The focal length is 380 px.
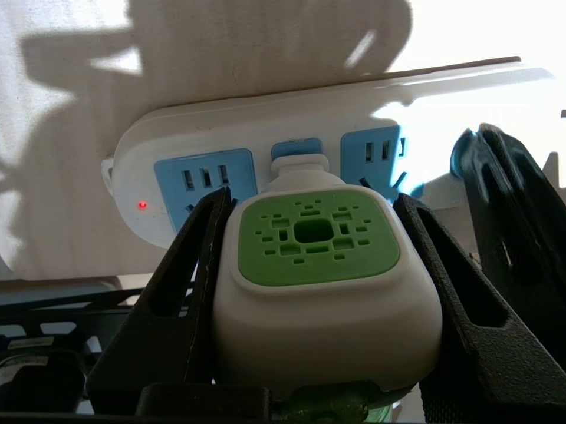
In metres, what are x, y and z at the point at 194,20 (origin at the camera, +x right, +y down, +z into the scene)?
(-0.033, -0.072, 0.146)

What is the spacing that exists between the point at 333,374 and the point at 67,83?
5.76 inches

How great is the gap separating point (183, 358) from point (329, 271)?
32 mm

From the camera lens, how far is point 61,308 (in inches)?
15.34

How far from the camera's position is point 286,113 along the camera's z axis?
145mm

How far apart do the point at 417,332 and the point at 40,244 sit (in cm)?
18.5

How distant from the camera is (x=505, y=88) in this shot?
14.6 cm

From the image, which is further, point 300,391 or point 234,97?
point 234,97

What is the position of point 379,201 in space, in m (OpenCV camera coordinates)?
(0.023, -0.002, 0.092)

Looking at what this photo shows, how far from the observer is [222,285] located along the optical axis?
79 millimetres

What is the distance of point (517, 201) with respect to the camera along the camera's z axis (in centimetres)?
13.6

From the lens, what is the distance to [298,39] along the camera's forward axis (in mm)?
153

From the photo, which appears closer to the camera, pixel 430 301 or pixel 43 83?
pixel 430 301

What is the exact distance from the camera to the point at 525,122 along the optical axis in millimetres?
157

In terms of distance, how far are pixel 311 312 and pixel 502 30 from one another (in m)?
0.16

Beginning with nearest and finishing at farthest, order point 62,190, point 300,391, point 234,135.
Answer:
point 300,391
point 234,135
point 62,190

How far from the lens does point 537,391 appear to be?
0.201 feet

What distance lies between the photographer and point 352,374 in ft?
0.24

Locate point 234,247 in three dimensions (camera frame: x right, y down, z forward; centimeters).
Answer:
(-1.0, 0.8, 8.5)

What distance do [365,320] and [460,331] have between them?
1.8 centimetres

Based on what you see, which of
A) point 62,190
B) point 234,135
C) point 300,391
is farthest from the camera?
point 62,190

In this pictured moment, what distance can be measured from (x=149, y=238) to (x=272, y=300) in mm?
101
